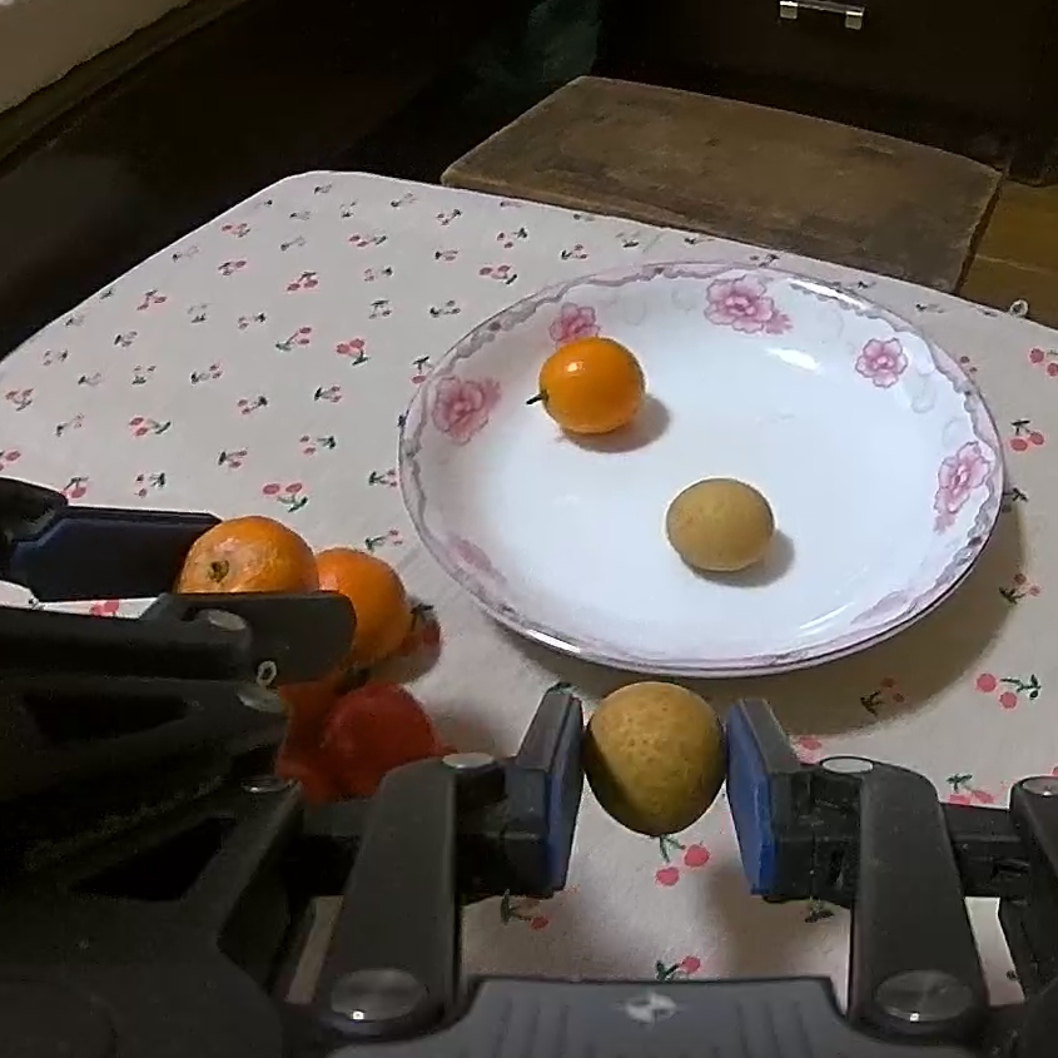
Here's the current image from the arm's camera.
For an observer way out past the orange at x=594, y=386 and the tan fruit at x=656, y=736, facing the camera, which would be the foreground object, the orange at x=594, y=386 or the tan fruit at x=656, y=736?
the orange
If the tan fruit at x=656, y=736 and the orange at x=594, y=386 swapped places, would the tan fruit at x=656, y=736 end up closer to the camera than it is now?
no
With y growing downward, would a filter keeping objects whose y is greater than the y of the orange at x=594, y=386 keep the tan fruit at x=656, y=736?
yes
